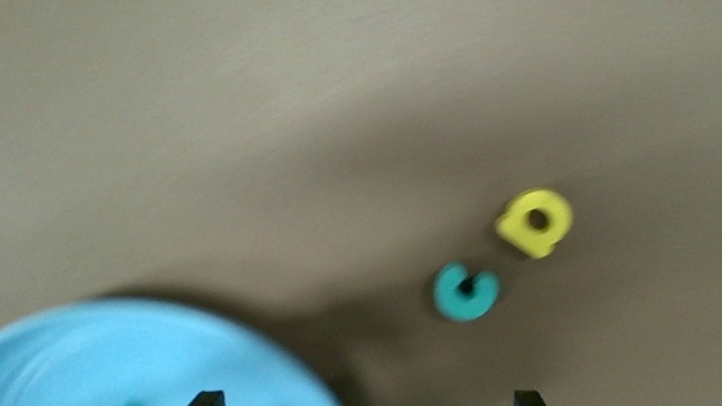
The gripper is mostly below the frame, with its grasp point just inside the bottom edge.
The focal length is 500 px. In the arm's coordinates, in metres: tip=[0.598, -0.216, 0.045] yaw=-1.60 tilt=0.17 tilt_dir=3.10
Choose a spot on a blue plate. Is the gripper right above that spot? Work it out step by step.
Blue plate: pixel (70, 365)
Where the gripper would land: (378, 322)
Offset right in the image ~ -0.134 m
Offset up in the image ~ -0.014 m
Image right, in the arm's axes = (cos(yaw), sin(yaw)) = (cos(-1.60), sin(-1.60)) = (-0.029, -1.000)
Image up, in the arm's axes = (-sin(yaw), cos(yaw)) = (1.000, -0.029)
Move = offset right * image right + offset up * image up = -0.134 * (-0.029, -1.000) + (-0.014) * (1.000, -0.029) = (-0.010, 0.134) m
Target = tip + move = (0.598, -0.216) + (-0.010, 0.134) = (0.588, -0.082) m
Distance to move = sqrt((-0.010)**2 + 0.134**2) = 0.134 m
Lined up (within 0.02 m)? 0.134 >= 0.02, so no
